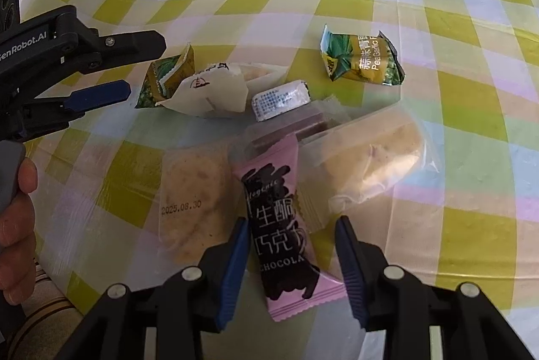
from the camera's view, the white packet located at <210, 90> is, relative to the purple bar, on the left.
If the green pea packet located at <360, 59> were picked up and set down at the white packet located at <210, 90>, it would have traveled across the image to the left.
The purple bar is the target; the vertical direction the pink chocolate packet located at <282, 220> needs to travel in the image is up.
The answer for where the pink chocolate packet located at <282, 220> is vertically in the image relative to the green pea packet located at <360, 59> is down.
Going from the white packet located at <210, 90> to the pink chocolate packet located at <282, 220> in camera left/right, up/down and forward/back terms: 1.6in right, 2.5in down and 1.0in back.
The answer for where the small white wrapped candy is vertically in the image relative to the pink chocolate packet located at <282, 220> is up.
